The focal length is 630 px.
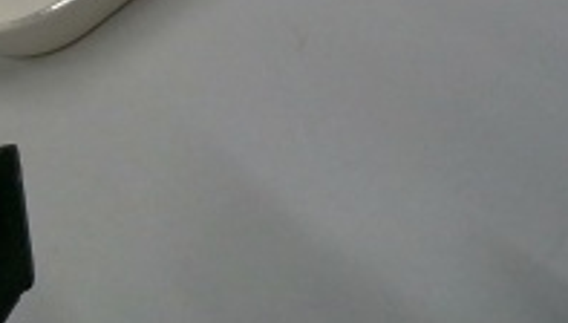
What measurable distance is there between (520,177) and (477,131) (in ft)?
0.046

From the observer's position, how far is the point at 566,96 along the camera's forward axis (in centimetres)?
14.1

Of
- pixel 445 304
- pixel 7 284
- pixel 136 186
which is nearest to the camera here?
pixel 7 284

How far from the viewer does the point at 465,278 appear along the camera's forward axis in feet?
0.403

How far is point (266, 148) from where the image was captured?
0.145 metres

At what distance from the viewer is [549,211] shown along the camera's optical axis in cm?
12.7

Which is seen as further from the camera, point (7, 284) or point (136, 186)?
point (136, 186)

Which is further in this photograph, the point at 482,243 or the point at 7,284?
the point at 482,243

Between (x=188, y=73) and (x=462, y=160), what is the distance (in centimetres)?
7.1

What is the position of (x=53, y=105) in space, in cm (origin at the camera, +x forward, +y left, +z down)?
(16.1, 6.0, -1.5)

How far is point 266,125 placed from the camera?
0.485ft

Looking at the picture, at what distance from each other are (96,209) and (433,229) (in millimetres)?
74

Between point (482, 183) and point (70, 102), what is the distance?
103 mm

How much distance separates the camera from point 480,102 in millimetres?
143

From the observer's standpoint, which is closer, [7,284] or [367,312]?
[7,284]

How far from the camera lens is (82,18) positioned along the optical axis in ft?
0.533

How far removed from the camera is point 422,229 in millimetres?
129

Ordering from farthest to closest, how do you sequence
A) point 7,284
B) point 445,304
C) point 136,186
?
point 136,186, point 445,304, point 7,284

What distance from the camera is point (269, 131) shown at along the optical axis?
0.147 metres

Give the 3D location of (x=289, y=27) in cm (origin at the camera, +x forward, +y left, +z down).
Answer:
(16.4, -0.1, -3.6)

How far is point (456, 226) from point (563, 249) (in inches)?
0.80

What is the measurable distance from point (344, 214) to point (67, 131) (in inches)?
2.88

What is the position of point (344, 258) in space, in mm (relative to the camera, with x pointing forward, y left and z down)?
(128, -12, 19)
